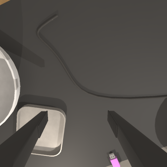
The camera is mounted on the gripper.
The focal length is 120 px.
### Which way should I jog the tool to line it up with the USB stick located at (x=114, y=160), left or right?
Right

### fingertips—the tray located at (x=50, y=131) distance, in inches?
6.4 inches

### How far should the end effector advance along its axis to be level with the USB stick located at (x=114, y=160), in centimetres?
10.6 centimetres

